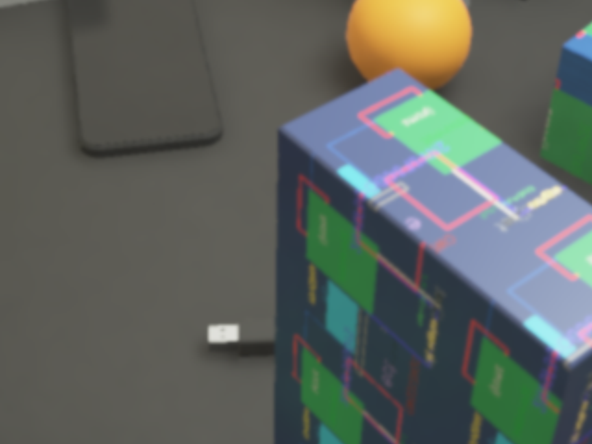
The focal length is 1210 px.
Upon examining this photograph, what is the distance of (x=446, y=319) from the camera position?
0.277 metres

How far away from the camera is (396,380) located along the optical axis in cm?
30.9

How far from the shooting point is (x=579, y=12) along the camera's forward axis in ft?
2.233

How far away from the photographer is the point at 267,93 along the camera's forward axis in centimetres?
62.1

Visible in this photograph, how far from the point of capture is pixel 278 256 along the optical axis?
0.331 m

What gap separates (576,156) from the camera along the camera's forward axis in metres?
0.571
